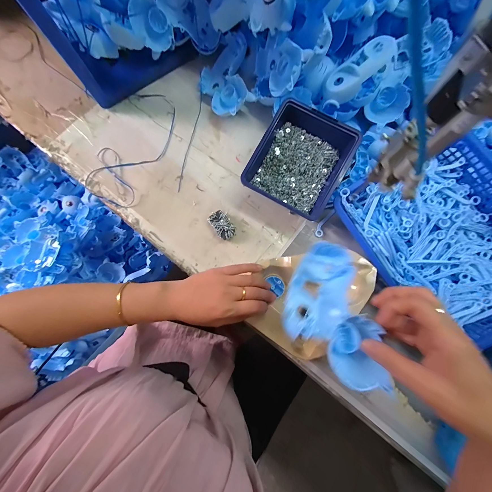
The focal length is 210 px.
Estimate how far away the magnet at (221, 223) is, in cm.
38.0
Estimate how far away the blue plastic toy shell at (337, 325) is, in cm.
24.8
